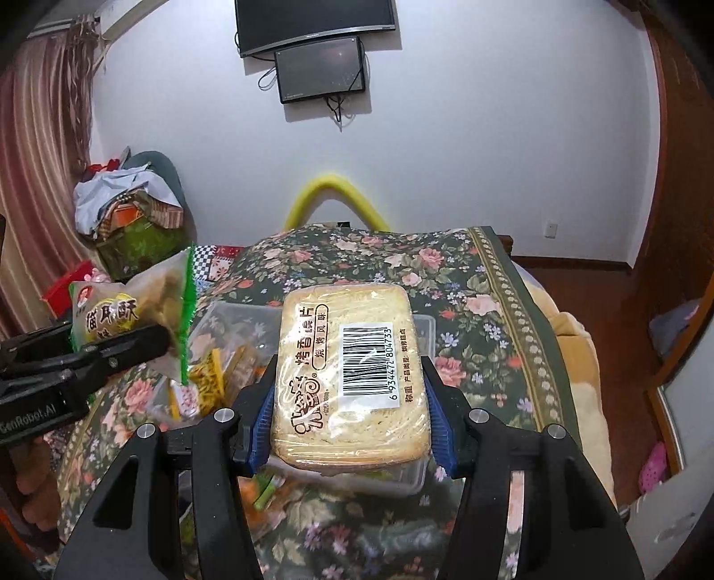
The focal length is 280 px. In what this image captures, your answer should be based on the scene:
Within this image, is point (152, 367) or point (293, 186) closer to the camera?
point (152, 367)

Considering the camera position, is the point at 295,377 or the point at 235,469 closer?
the point at 235,469

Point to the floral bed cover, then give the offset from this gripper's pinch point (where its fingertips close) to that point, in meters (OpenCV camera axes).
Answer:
(469, 312), offset (0.165, -0.013, 0.227)

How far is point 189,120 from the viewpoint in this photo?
1.114 m

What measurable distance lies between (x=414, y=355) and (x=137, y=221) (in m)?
1.618

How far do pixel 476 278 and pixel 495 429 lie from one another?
0.405 m

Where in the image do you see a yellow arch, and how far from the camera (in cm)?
(328, 182), 129.0 cm

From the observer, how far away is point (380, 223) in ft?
4.592

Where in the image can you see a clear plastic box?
(232, 321)

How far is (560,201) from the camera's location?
1.150 meters

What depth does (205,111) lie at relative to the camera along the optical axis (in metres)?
1.091

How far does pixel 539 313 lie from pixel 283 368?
1.182ft

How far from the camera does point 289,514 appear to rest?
177 mm

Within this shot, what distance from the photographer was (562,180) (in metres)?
1.074

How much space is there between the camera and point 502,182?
1.170 metres

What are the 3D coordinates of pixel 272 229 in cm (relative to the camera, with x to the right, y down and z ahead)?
(-43.6, -38.2, 150.0)

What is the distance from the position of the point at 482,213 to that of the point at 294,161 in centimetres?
101.2

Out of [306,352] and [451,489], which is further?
[451,489]

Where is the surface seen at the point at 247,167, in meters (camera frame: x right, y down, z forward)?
(-0.537, -0.684, 1.285)

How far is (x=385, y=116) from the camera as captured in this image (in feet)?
3.518
